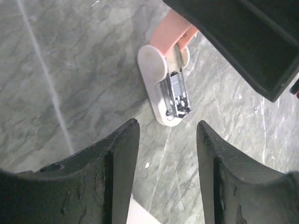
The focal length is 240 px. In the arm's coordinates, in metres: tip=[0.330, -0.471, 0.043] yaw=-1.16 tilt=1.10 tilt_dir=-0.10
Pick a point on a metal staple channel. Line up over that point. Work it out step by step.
Metal staple channel: pixel (176, 93)
Going straight down, the gripper lands at: (135, 118)
Offset right in the picture: about 0.022 m
Offset up in the picture: about 0.019 m
Picture right, in the arm's axes = (cos(yaw), sin(yaw)) = (cos(-1.16), sin(-1.16)) = (0.399, -0.917)
Picture up, in the arm's axes = (-sin(yaw), cos(yaw)) = (0.917, 0.399)
Move = offset right * picture right + offset up * picture up = 0.022 * (0.399, -0.917) + 0.019 * (0.917, 0.399) = (0.026, -0.013) m
Target = tip + move = (0.330, -0.471) + (0.026, -0.013) = (0.356, -0.484) m
Length of the move = sqrt(0.026^2 + (-0.013)^2) = 0.029 m
Lined up before moving (within 0.02 m)? 0.029 >= 0.02, so no
